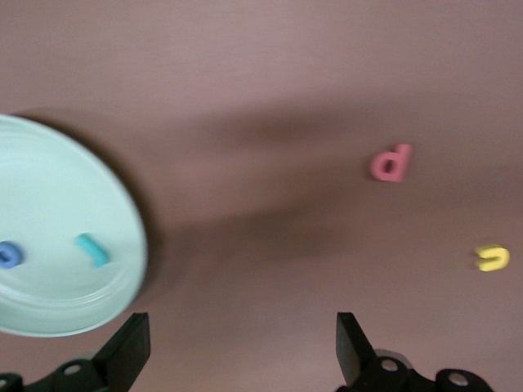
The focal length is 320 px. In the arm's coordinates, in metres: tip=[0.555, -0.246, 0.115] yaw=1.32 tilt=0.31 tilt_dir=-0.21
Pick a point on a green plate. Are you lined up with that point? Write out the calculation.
Green plate: pixel (50, 204)
Spot straight below the gripper: (249, 217)
Error right in the picture ~ -0.166 m
Error up in the picture ~ 0.019 m
Picture right, in the arm's axes = (cos(yaw), sin(yaw)) = (cos(1.32), sin(1.32)) = (0.248, 0.969)
Picture up, in the arm's axes = (-sin(yaw), cos(yaw)) = (-0.969, 0.248)
Move = error right * picture right + error up * picture up = -0.166 * (0.248, 0.969) + 0.019 * (-0.969, 0.248) = (-0.060, -0.156) m
Goal = tip + move = (0.555, -0.246) + (-0.060, -0.156) = (0.495, -0.402) m
Distance to move = sqrt((-0.060)**2 + (-0.156)**2) = 0.167 m
Lined up (within 0.02 m)? 0.167 >= 0.02, so no
